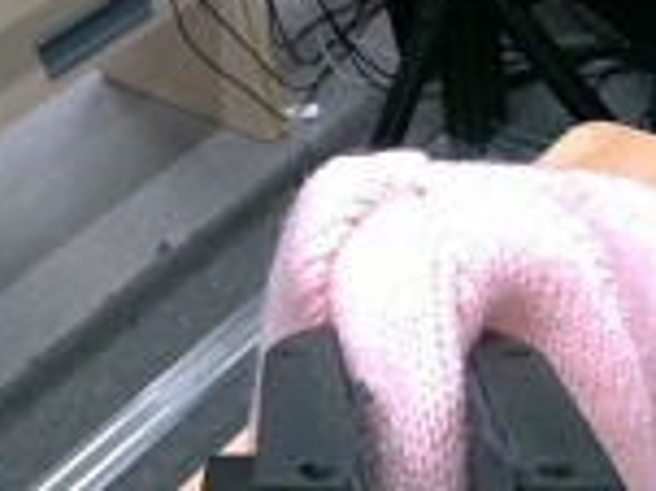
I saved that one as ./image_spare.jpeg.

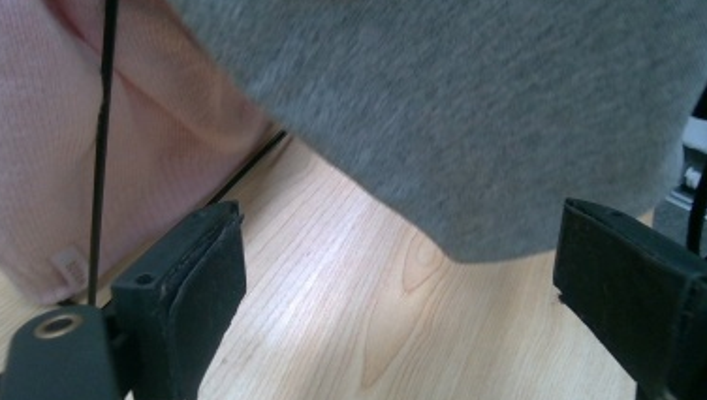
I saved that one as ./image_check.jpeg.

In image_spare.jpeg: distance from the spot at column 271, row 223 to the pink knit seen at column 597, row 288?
Measured in 3D, the distance from the spot at column 271, row 223 to the pink knit seen at column 597, row 288 is 1.51 m.
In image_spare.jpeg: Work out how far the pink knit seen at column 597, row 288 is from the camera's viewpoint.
The pink knit seen at column 597, row 288 appears at a camera distance of 0.12 m.
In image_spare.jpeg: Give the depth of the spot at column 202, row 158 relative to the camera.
Looking through the camera, the spot at column 202, row 158 is about 1.81 m away.
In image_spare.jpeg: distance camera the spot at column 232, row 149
The estimated depth of the spot at column 232, row 149 from the camera is 1.81 m.
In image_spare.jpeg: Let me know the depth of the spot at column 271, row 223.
The spot at column 271, row 223 sits 1.62 m from the camera.
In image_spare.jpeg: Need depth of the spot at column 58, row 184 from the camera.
Looking through the camera, the spot at column 58, row 184 is about 1.84 m away.
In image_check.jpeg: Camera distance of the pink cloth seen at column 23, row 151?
Relative to the camera, the pink cloth seen at column 23, row 151 sits at a depth of 0.13 m.
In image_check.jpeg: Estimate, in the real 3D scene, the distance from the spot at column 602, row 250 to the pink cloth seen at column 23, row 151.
Taking depth into account, the spot at column 602, row 250 and the pink cloth seen at column 23, row 151 are 0.16 m apart.
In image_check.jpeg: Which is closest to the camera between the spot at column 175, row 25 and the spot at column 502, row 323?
Looking at the spot at column 175, row 25 and the spot at column 502, row 323, the camera sits closer to the spot at column 175, row 25.
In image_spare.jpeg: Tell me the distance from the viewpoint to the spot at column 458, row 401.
From where the picture was taken, the spot at column 458, row 401 is about 0.10 m away.
